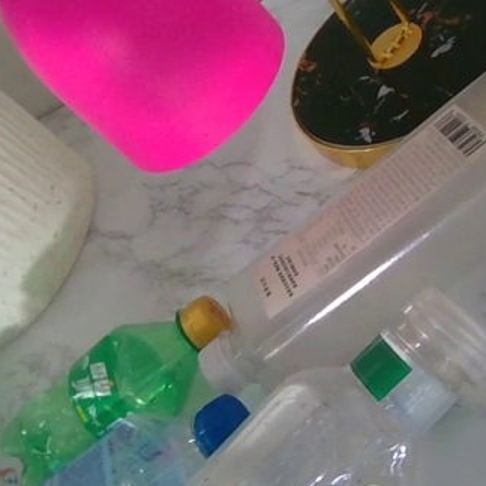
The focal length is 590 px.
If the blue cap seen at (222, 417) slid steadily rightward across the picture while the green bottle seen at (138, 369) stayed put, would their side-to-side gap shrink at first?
No
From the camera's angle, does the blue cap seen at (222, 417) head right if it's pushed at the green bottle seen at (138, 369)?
No
